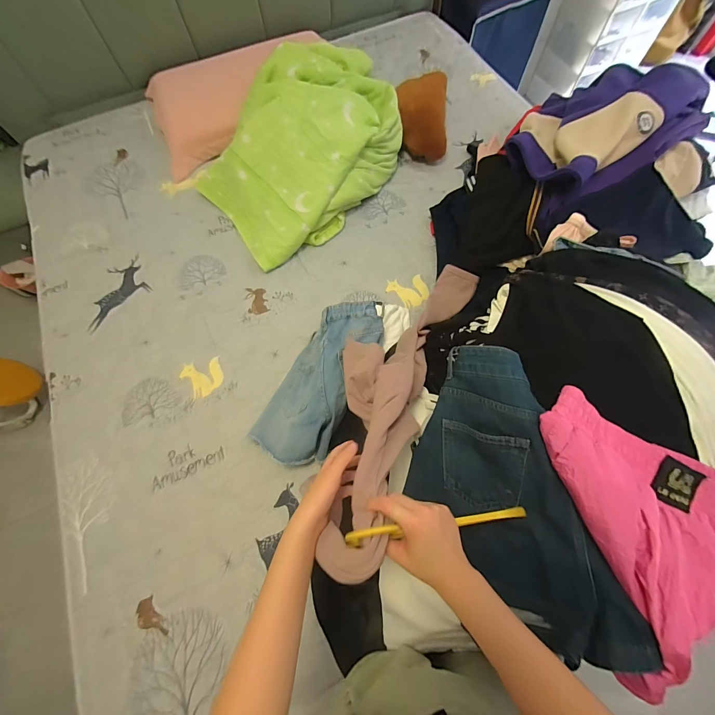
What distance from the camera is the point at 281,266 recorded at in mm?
979

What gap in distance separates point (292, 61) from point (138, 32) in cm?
63.4

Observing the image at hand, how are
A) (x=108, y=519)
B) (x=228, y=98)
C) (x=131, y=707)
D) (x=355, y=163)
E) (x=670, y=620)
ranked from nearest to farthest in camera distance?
(x=670, y=620) < (x=131, y=707) < (x=108, y=519) < (x=355, y=163) < (x=228, y=98)

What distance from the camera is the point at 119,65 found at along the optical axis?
47.37 inches

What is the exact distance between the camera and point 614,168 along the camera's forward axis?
690mm

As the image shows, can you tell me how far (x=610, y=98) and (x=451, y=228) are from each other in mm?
438

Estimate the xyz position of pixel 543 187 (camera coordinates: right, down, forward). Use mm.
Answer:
(430, -391, 761)

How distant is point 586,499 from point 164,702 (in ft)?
2.749

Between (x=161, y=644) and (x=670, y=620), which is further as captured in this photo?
(x=161, y=644)

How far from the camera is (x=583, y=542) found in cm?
41.8

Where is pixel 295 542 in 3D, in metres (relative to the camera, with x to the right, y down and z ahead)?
(-0.074, 0.219, 0.391)

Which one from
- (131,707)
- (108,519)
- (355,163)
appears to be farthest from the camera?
(355,163)

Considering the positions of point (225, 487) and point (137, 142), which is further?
point (137, 142)

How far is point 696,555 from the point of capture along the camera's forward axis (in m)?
0.405

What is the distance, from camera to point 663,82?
30.29 inches

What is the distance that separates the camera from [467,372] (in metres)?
0.493

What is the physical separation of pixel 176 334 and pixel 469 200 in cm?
89.5

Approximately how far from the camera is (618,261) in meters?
0.610

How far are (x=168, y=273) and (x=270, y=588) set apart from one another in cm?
93.7

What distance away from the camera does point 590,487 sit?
1.270ft

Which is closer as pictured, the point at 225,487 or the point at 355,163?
the point at 225,487

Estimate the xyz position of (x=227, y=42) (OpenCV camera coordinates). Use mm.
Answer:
(-505, -1225, 1285)

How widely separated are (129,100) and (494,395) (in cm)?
172.2
